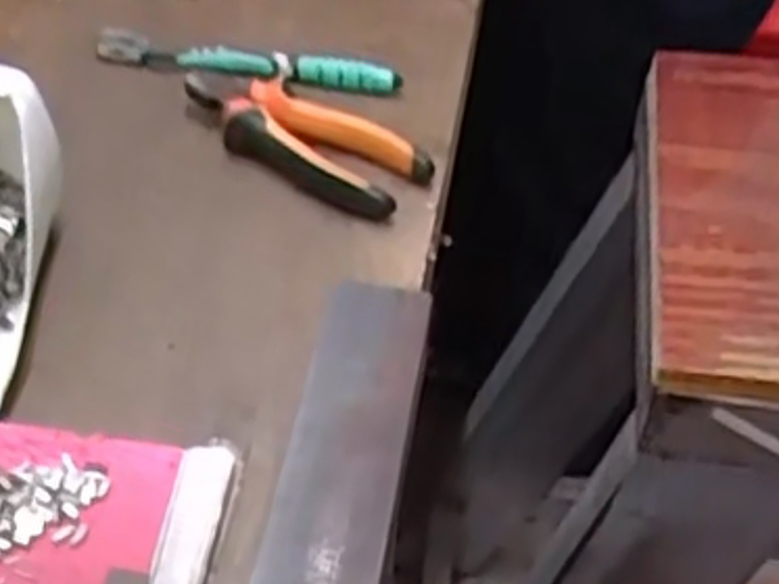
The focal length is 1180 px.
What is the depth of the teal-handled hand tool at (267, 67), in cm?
71.3
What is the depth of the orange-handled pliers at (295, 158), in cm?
65.4
